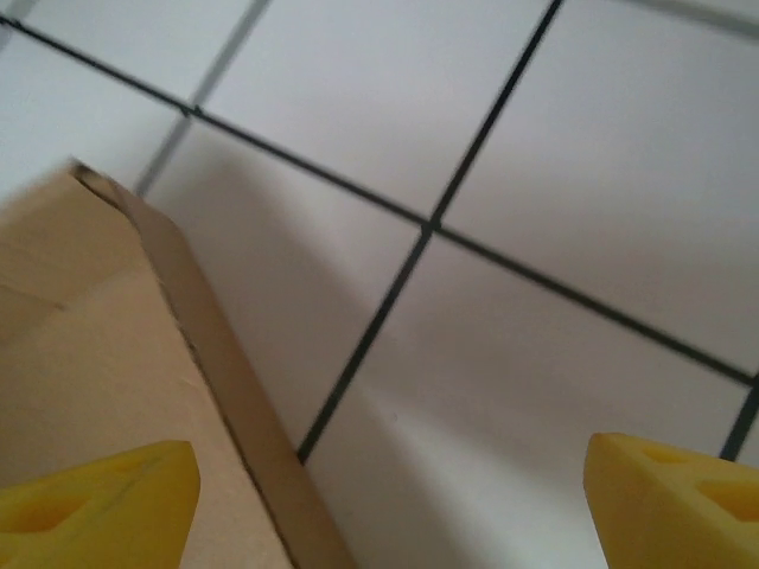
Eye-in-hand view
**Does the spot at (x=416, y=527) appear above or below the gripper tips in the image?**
The spot at (x=416, y=527) appears below the gripper tips in the image.

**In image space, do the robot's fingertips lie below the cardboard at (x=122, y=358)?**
Yes.

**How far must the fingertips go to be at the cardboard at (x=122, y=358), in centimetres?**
About 11.0 centimeters from the cardboard at (x=122, y=358).

